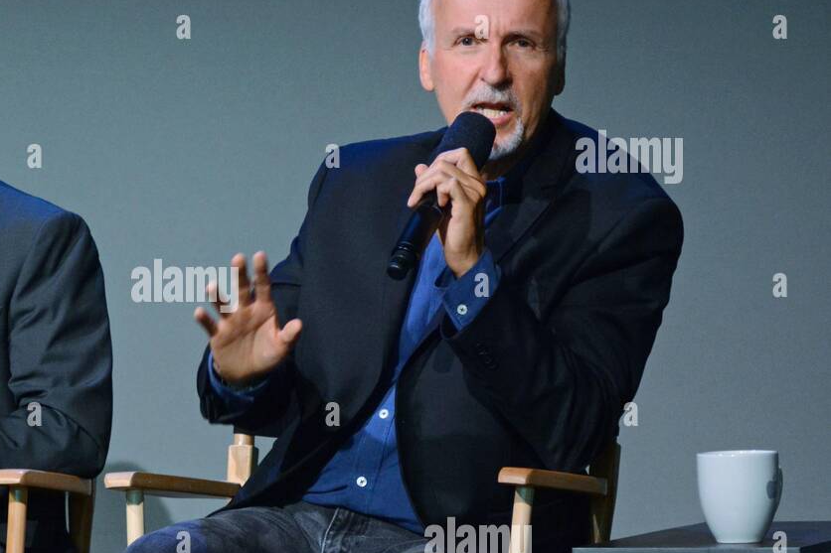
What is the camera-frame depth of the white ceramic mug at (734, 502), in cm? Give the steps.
Edges: (739, 450), (739, 544)
Actual size across the view ≈ 14.1 cm
Size in the image = 544 − 450 = 94 px
Focal length ≈ 3160 px
Distance = focal length × actual size ÷ size in the image = 3160 × 14.1 ÷ 94 = 474.0 cm
